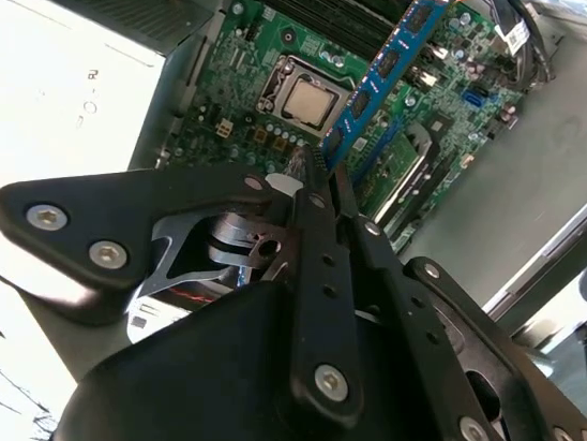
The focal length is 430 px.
Give me the depth of the spot at x=118, y=131. (Unit: inches) 8.5
Camera-to-spot at x=90, y=335 range? (Unit: inches) 2.8
Could you check if the spot at x=586, y=166 is closer to the camera than 16 inches? Return a boolean. True
Can you tell how far the spot at x=161, y=284 is from the camera? (Unit: inches) 3.9
the depth at the spot at x=62, y=334? (Unit: inches) 2.8
How much distance separates the camera from the spot at x=266, y=420? (Unit: inches) 2.5
